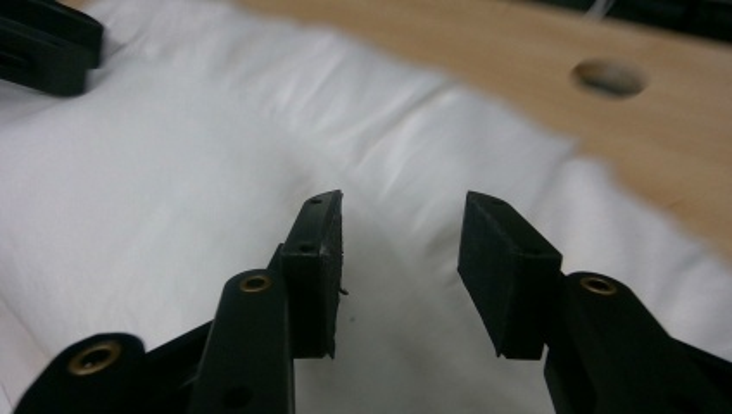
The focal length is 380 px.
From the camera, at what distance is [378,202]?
0.217 meters

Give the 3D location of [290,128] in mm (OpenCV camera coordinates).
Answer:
(-52, -55, 263)

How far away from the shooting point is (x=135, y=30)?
369mm

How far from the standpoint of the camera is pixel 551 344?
0.240 ft

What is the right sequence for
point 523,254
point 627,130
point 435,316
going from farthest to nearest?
point 627,130
point 435,316
point 523,254

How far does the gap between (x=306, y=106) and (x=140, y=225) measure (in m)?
0.136

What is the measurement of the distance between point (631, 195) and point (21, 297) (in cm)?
33.4

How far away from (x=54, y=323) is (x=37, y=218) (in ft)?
0.266

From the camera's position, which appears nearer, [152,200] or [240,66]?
[152,200]

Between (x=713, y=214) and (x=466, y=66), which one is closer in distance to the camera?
(x=713, y=214)

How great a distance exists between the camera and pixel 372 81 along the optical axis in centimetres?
29.2

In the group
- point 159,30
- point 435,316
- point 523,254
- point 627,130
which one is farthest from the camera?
point 159,30

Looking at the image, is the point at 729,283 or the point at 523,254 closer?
the point at 523,254

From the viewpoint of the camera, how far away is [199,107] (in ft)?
0.930

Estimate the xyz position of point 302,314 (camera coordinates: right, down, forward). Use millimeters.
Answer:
(-13, 23, 79)

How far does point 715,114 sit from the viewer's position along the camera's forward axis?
247 mm

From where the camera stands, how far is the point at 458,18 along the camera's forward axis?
0.345 meters

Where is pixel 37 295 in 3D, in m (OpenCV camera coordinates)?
(-0.171, 0.046, 0.194)

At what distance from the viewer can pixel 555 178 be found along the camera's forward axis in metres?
0.222

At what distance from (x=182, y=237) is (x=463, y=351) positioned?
0.525ft

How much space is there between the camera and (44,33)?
289mm

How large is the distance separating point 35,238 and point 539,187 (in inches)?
11.62

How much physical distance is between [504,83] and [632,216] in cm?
13.2
